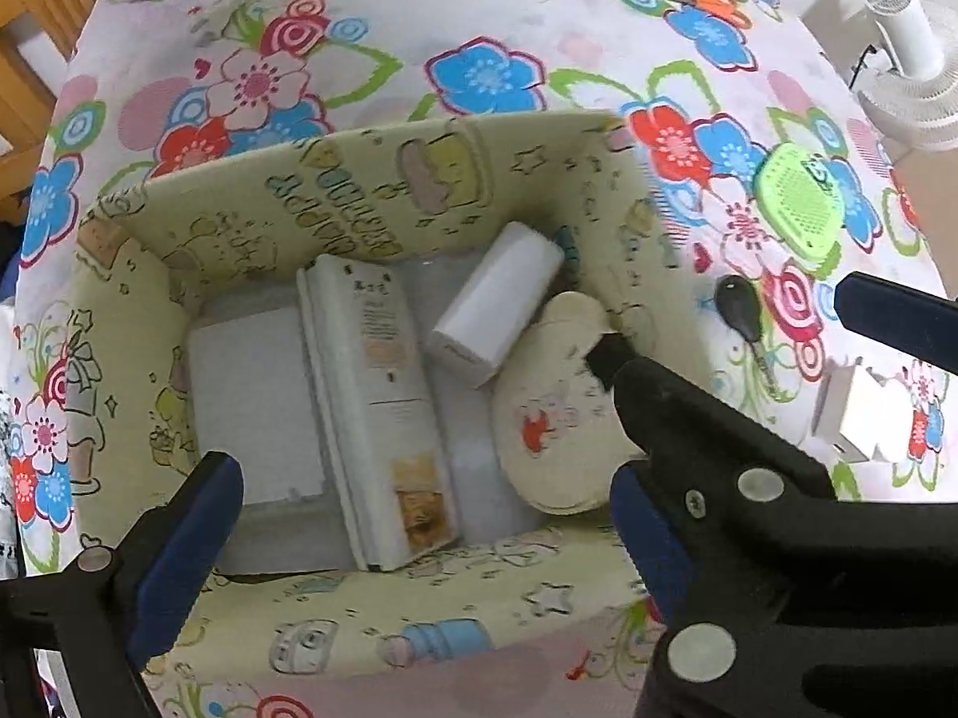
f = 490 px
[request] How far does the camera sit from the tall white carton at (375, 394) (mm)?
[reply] 183 mm
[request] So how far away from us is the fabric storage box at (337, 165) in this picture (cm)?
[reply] 15.5 cm
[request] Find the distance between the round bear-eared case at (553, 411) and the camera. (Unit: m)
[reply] 0.176 m
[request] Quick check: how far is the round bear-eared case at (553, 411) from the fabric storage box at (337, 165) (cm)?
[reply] 11.6 cm
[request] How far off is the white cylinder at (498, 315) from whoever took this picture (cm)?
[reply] 17.7 cm
